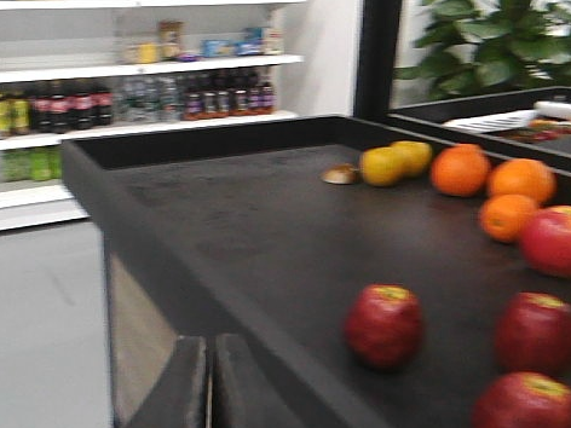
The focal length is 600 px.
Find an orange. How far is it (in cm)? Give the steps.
Location: (506, 213)
Opposite edges: (490, 235), (518, 194)
Span in pixels = √((518 − 490)² + (235 − 194)²) = 50 px
Actual span ≈ 7.1 cm
Distance = focal length × actual span / span in pixels = 600 × 7.1 / 50 = 85.2 cm
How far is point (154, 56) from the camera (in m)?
2.951
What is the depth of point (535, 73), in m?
2.650
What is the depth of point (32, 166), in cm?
297.1
